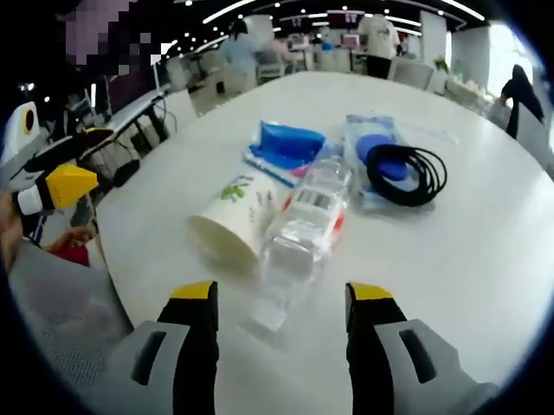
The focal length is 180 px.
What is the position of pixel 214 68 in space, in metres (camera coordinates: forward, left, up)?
(3.539, 1.702, 3.470)

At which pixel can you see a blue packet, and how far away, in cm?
[286, 148], 26.2 cm

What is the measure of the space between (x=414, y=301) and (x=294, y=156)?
235mm

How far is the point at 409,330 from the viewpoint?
0.047m

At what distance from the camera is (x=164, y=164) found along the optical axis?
349 mm

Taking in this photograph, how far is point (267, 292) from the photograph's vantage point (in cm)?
14.9

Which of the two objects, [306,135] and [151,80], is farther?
[151,80]

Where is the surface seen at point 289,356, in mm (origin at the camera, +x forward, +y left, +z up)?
(108, -7, -121)

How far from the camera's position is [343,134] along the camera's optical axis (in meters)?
0.304

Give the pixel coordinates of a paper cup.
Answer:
[228, 229]

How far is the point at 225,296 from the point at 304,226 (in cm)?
10.0

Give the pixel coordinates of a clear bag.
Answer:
(363,130)

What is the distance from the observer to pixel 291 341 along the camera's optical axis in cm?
11.6

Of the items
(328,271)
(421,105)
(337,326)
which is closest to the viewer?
(337,326)

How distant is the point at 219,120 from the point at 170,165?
0.664 feet

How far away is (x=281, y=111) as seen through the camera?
1.386ft

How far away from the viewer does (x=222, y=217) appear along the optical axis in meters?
0.130

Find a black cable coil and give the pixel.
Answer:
(408, 169)

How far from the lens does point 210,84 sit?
3855mm

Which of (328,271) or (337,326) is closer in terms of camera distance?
(337,326)

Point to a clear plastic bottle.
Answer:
(305, 231)

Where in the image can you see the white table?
[485,259]

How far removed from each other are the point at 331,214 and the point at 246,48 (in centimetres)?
291.8
